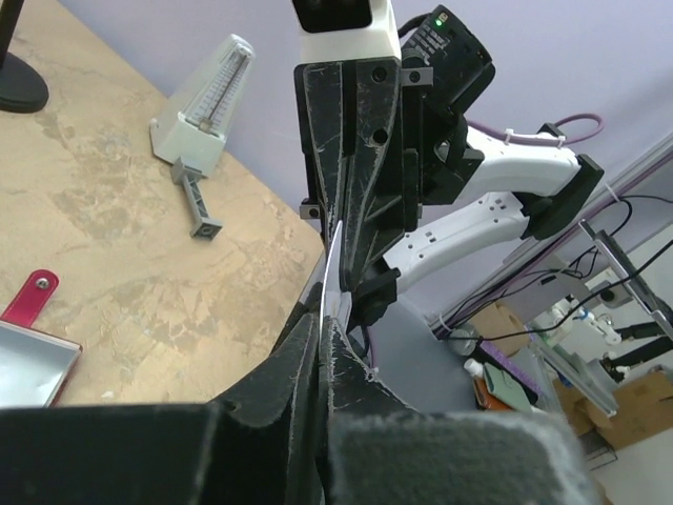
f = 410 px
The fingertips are 261 millimetres off the table.
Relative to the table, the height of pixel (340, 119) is 297 millimetres.
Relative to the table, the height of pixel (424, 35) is 358 millimetres.
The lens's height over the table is 345 millimetres.
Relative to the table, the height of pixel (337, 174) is 281 millimetres.
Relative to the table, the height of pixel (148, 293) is 0 millimetres.
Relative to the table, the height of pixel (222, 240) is 0 millimetres.
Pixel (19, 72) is 18 millimetres above the table.
